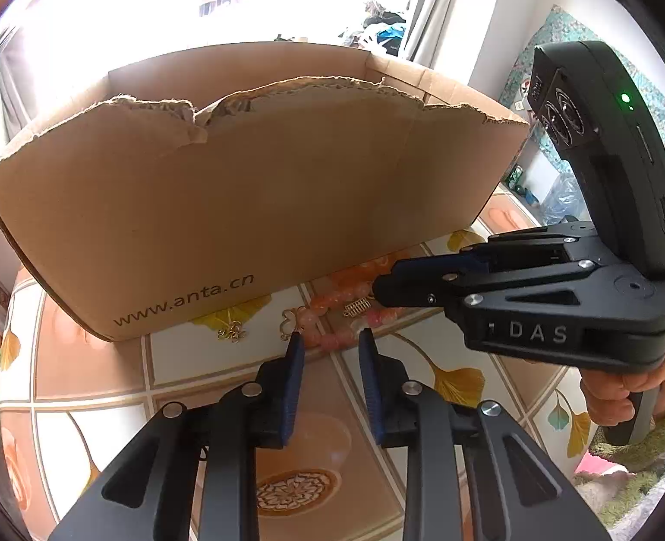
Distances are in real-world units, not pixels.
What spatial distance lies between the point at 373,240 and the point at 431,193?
0.044 metres

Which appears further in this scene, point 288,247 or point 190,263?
point 288,247

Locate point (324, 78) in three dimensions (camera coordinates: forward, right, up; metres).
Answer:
(0.061, -0.002, 0.055)

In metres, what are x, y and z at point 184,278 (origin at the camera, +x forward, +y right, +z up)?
(0.098, -0.061, -0.003)

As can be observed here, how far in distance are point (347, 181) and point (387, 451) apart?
121 mm

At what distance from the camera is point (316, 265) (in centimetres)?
14.3

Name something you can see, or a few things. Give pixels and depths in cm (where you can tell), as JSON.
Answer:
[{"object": "gold flower charm", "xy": [291, 322], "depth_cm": 13.5}, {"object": "plastic bag", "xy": [561, 197]}, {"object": "table", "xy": [298, 443], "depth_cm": 9.8}, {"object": "green fuzzy cloth", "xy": [626, 478]}, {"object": "orange-pink bead bracelet", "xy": [345, 298]}, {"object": "open cardboard box", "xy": [255, 184], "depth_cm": 8.1}]

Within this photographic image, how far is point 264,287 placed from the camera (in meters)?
0.134

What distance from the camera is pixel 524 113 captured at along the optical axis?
3.496 ft

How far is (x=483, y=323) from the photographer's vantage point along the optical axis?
0.078 meters

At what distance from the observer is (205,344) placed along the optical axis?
0.118 metres

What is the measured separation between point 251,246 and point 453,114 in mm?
106

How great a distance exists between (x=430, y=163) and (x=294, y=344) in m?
0.106

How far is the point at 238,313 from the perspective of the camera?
13.2 cm

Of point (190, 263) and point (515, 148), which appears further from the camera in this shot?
point (515, 148)

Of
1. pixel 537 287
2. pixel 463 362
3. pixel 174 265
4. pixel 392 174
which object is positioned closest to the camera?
pixel 537 287

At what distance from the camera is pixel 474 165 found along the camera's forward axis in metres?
0.138

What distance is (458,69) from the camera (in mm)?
1002
